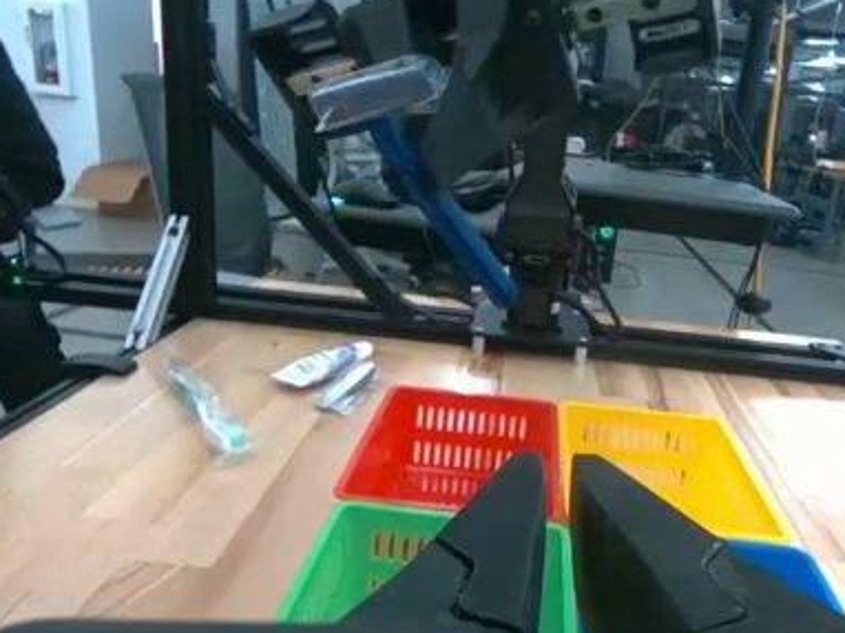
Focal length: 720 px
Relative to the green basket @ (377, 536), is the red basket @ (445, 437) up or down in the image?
up
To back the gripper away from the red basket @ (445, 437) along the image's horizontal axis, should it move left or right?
right
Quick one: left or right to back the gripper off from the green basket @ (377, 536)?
right
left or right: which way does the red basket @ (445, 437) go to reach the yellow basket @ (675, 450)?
right
